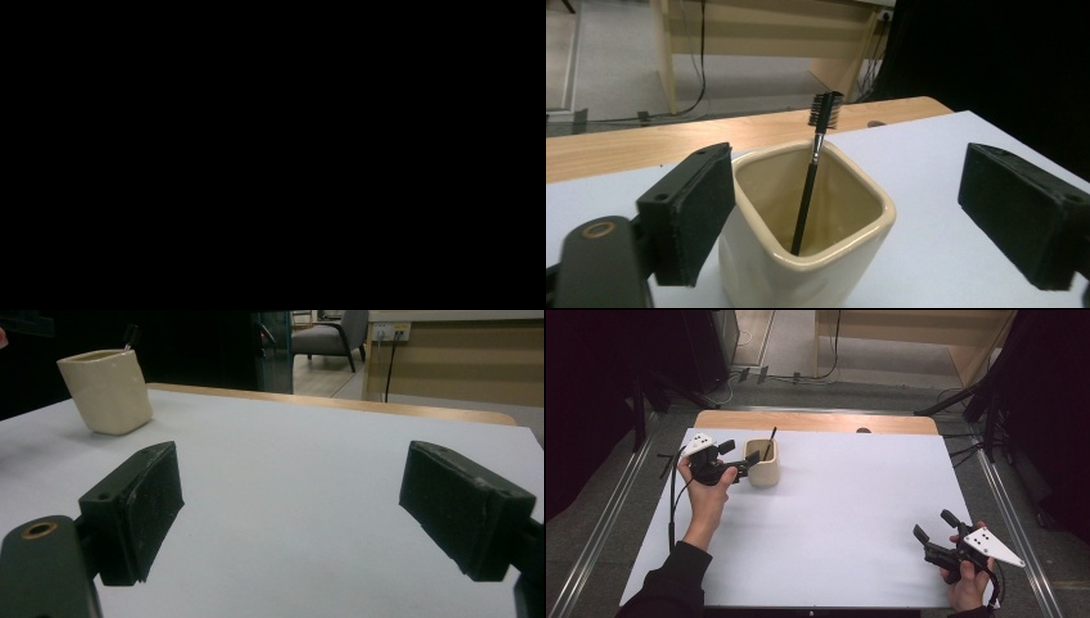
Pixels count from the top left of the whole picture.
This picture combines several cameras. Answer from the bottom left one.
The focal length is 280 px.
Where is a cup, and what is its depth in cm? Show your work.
Position in the image: (105, 390)
Endpoints: (75, 402), (144, 379)
Size in the image = √((144 - 75)² + (402 - 379)²) = 73 px
Actual size ≈ 10.1 cm
Depth = focal length × actual size / size in the image = 280 × 10.1 / 73 = 38.7 cm
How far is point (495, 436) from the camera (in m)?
0.327
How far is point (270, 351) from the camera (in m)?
1.768
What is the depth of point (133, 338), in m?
0.407
